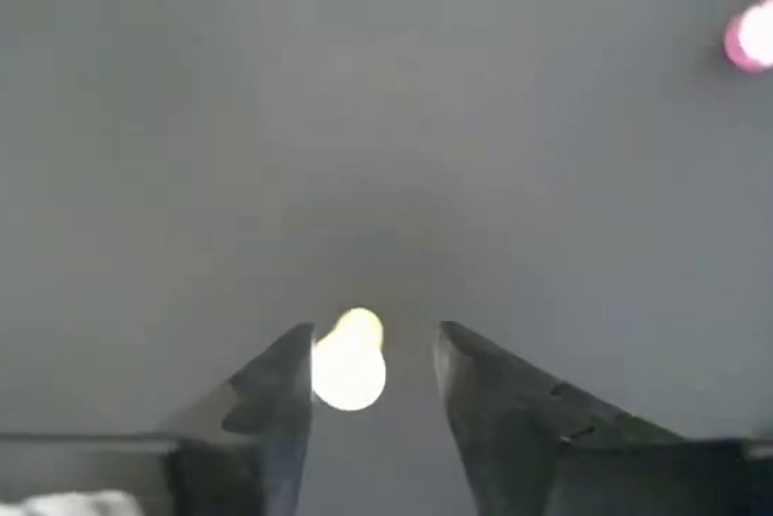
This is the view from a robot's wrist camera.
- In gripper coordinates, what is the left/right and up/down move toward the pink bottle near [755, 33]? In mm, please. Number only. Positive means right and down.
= [153, -75]
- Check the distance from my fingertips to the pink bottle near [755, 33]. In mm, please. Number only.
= 198
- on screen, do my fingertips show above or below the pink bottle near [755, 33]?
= below
